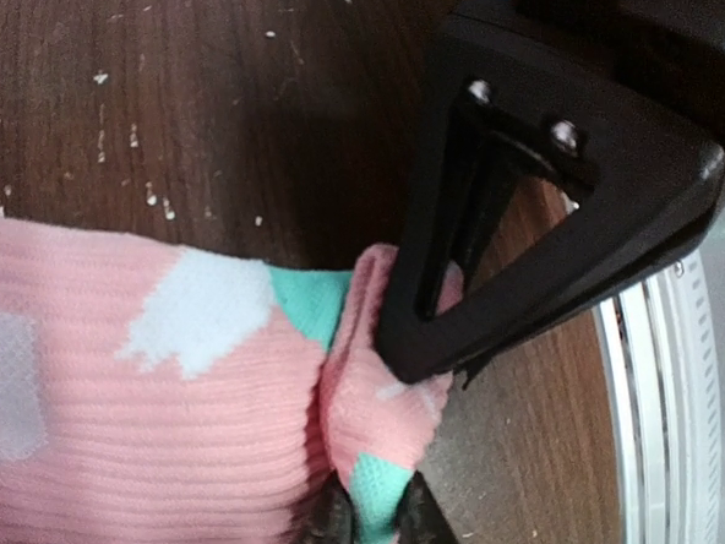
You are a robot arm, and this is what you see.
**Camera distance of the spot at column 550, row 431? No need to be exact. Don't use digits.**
five inches

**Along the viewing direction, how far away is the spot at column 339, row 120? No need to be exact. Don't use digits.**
five inches

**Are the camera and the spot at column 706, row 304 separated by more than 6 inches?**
yes

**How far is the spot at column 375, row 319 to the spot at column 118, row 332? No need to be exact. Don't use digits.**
two inches

